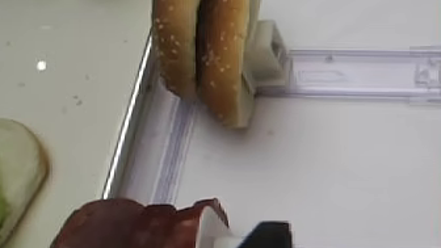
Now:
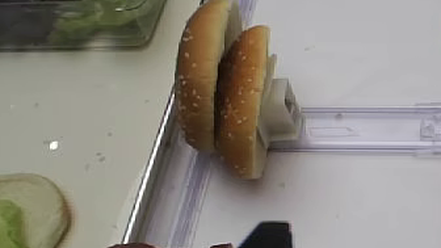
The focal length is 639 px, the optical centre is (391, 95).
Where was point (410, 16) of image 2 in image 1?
out of view
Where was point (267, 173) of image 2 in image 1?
[254, 120]
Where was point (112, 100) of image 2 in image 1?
[87, 39]
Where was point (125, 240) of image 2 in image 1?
[105, 194]
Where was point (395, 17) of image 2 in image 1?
out of view
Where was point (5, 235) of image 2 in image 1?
out of view
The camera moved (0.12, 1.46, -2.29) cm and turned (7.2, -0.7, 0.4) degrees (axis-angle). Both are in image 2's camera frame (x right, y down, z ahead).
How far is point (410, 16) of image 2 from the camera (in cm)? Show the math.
Same point in image 1: out of view, so can't triangulate
Estimated depth ≈ 47.8 cm
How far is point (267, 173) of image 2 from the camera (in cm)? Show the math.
Same point in image 1: (254, 120)
Lens distortion: small
With the camera's turn undone = (254, 120) rotated by (-7.2, 0.7, -0.4) degrees = (261, 202)
Shift in y = 202 - 173 = 29 px
Pixels from centre = 202 - 95 = 107 px
Depth = (focal length * move down - pixels from centre * move ahead) / shift = (639 * 1.46 - 107 * (-2.29)) / 29 = (932.94 - (-245.03)) / 29 = 1177.97 / 29 = 40.6 cm
